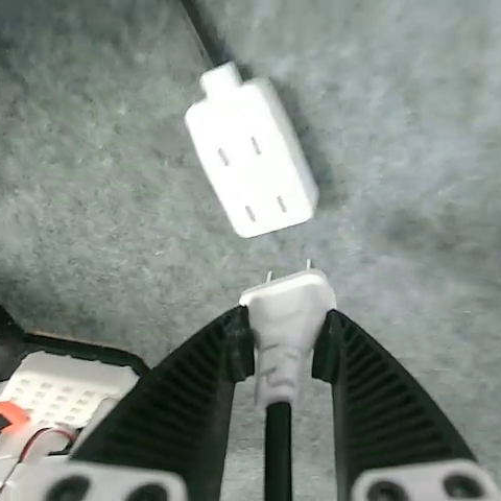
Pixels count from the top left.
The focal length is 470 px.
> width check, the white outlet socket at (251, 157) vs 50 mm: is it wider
No.
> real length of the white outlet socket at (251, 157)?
close to 57 mm
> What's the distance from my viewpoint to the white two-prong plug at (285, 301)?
I'd estimate 131 mm.
